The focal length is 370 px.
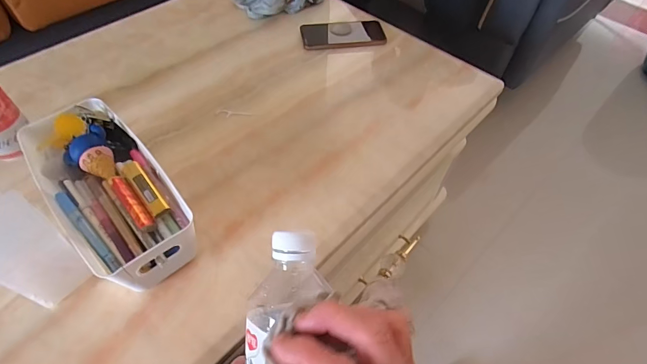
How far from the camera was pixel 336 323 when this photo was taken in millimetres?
208

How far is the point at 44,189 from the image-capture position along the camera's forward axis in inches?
15.95

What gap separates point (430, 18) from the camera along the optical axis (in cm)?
107.6

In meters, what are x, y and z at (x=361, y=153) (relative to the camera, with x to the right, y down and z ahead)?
(0.056, -0.042, 0.545)

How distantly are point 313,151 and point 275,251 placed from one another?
0.982ft

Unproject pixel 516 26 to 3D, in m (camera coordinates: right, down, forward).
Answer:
(0.554, -0.447, 1.054)

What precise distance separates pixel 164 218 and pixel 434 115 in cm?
43.2

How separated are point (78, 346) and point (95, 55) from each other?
525 mm

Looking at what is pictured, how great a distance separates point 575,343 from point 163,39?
2098 millimetres

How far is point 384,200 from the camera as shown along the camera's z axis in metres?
0.509

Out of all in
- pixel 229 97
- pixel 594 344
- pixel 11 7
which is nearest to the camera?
pixel 229 97

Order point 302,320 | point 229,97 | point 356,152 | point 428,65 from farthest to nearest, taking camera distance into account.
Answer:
point 428,65
point 229,97
point 356,152
point 302,320

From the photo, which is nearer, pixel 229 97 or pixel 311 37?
pixel 229 97

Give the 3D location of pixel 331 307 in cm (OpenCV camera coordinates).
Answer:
(0.5, 7.3, 21.3)

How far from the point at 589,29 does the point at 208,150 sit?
2108 millimetres

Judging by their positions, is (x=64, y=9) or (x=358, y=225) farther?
(x=64, y=9)

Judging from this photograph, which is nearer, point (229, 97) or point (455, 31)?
point (229, 97)

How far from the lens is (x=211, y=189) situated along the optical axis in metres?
0.504

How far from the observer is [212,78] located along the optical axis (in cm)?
64.8

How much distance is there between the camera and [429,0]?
1.053 meters

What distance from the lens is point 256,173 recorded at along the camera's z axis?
521mm

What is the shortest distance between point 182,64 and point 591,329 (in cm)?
204.7

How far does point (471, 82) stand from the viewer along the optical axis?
2.118ft
